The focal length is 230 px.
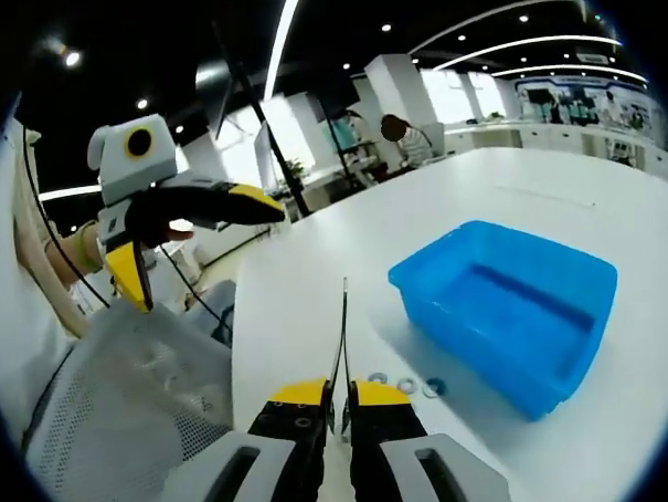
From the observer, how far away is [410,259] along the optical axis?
195mm

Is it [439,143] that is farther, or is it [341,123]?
[439,143]

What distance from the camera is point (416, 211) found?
437 mm

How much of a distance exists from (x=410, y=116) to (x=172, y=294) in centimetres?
386.9

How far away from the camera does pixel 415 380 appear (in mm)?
144

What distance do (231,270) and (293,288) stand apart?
318.9cm

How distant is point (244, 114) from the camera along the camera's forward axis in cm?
353.5

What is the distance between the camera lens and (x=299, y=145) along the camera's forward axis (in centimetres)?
401.1

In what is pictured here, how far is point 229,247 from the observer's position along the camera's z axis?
4.08 meters

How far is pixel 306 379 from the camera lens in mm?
183

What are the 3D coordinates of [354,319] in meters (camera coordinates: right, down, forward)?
(0.022, 0.071, 0.234)

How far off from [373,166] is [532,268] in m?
2.29

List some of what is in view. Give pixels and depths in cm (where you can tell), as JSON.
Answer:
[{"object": "tweezers", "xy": [345, 316]}, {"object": "white worktop", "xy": [314, 294], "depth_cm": 31.0}, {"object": "blue container", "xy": [511, 304], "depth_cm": 15.7}]

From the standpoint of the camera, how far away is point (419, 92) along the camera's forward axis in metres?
3.11

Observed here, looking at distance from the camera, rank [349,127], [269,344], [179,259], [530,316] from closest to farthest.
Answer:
[530,316], [269,344], [349,127], [179,259]

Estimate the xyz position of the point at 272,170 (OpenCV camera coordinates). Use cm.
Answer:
(-20.2, -26.5, 71.6)

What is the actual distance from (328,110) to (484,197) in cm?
160.8

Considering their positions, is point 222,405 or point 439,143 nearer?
point 222,405
